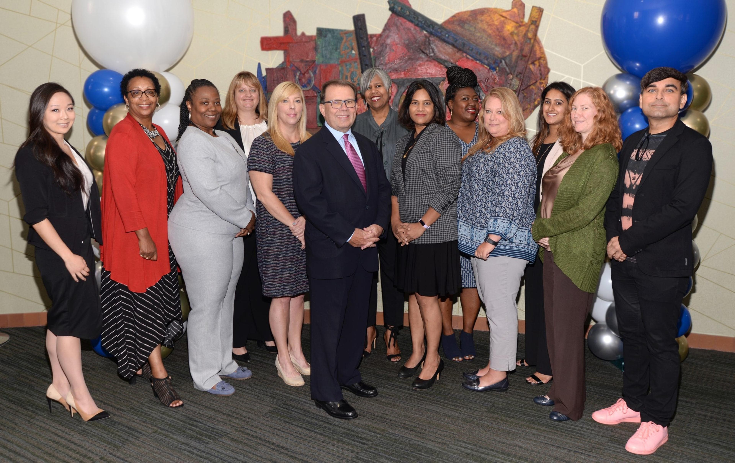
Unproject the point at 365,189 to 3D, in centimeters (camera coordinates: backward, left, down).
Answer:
(-297, 1, -21)

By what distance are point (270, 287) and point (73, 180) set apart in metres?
1.15

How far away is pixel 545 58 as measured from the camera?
4.18 metres

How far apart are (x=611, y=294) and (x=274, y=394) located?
2.12 m

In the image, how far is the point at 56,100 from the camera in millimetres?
2758

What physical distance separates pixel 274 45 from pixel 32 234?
2514mm

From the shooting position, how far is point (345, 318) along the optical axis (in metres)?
3.13

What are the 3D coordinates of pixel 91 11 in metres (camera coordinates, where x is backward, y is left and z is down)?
(-3.93, 1.86, -1.48)

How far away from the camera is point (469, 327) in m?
3.93

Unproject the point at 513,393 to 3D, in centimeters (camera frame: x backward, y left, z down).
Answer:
(-333, -83, 92)

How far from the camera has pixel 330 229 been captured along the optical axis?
284 centimetres

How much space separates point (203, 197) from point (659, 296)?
2.27m

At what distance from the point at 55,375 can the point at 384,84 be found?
2.49 meters

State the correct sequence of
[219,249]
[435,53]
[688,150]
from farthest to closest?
[435,53], [219,249], [688,150]

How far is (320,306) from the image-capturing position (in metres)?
2.99

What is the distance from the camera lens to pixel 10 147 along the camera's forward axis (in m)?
4.52

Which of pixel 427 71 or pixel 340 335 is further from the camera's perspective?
pixel 427 71

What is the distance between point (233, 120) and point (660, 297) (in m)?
2.62

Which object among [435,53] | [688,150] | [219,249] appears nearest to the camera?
[688,150]

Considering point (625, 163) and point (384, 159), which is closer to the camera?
point (625, 163)

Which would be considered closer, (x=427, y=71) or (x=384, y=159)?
(x=384, y=159)

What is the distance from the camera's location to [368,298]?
313 centimetres

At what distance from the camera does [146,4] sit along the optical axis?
3.92 m
